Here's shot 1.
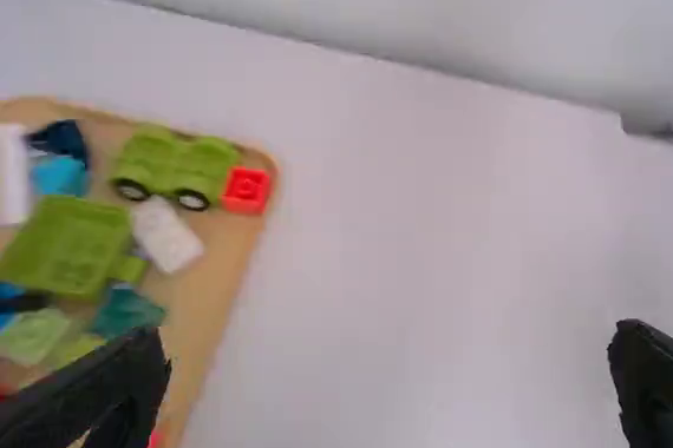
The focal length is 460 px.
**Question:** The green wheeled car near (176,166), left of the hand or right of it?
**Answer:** left

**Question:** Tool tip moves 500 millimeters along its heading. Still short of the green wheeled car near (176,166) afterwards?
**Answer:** No

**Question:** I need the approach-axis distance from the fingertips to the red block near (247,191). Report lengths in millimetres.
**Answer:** 261

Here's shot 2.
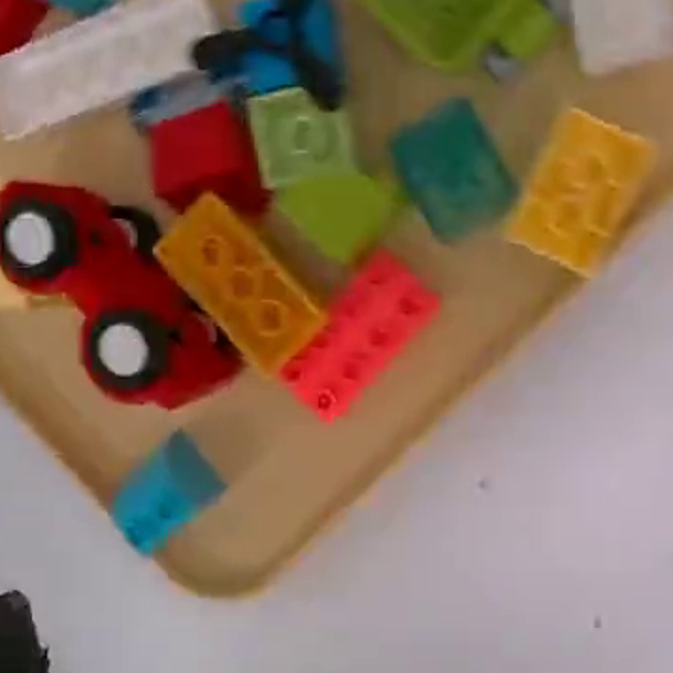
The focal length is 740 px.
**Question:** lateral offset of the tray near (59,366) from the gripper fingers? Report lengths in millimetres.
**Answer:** left by 143

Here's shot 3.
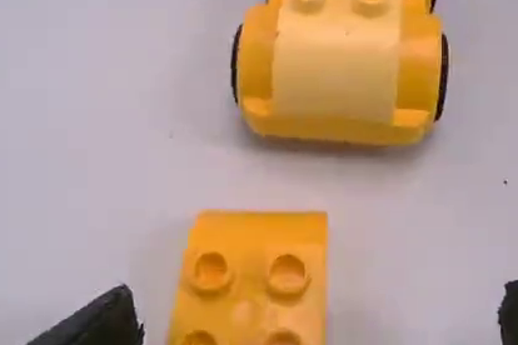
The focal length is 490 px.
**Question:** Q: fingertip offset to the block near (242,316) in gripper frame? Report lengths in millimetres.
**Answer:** left by 16; down by 4; forward by 2

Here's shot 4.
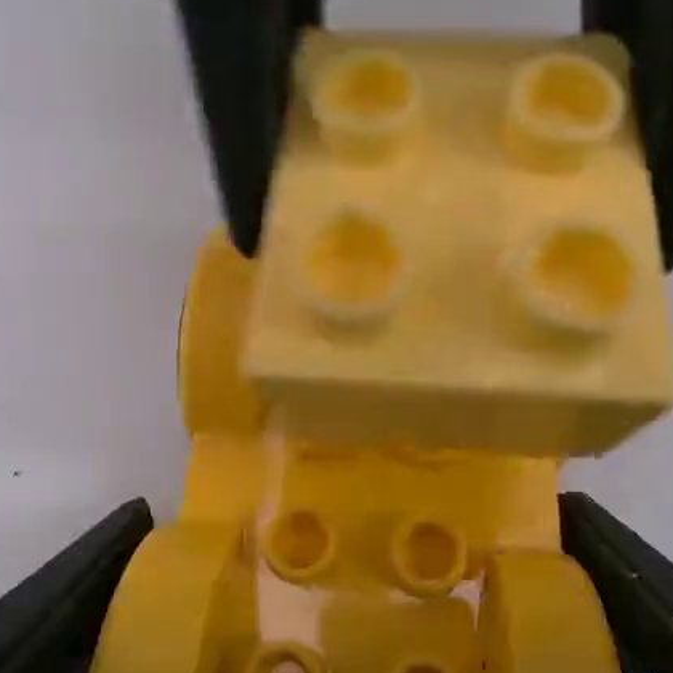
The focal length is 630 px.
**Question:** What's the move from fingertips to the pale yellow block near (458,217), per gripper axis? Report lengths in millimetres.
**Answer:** right by 8; up by 57; back by 21

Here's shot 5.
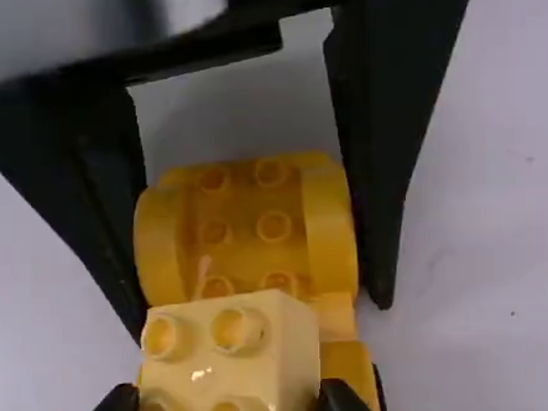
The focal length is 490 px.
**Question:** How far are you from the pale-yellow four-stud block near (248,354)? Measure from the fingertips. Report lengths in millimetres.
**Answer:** 13

